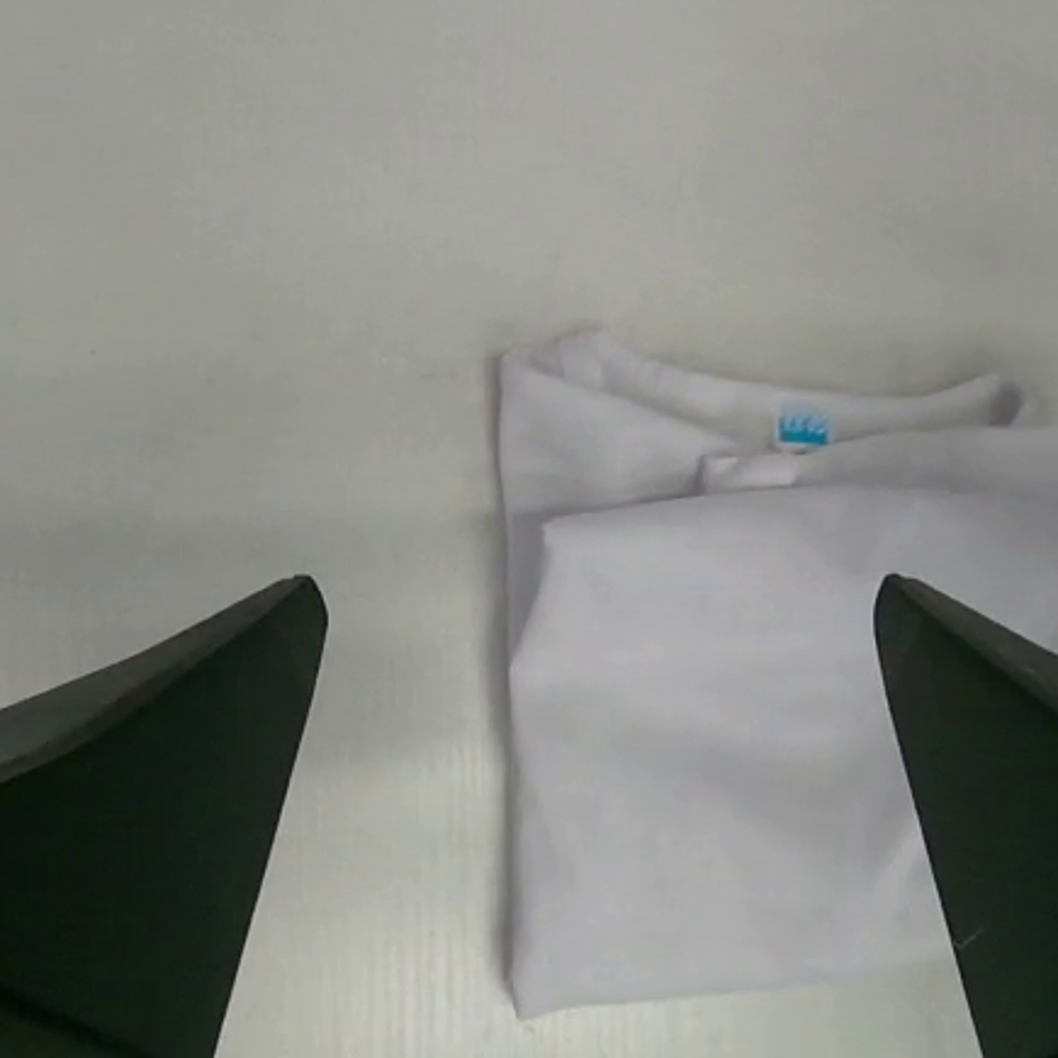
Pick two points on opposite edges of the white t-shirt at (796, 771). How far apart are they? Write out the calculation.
Real span ≈ 21.6 cm
Edges: (787, 387), (801, 983)
Span in pixels = √((801 - 787)² + (983 - 387)²) = 596 px
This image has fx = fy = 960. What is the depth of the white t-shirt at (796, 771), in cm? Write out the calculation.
Depth = focal length × real span / span in pixels = 960 × 21.6 / 596 = 34.8 cm
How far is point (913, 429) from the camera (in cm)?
38.1
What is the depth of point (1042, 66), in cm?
42.8
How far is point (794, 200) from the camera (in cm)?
37.9
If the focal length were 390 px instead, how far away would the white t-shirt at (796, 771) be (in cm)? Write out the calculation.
Depth = focal length × real span / span in pixels = 390 × 21.6 / 596 = 14.1 cm
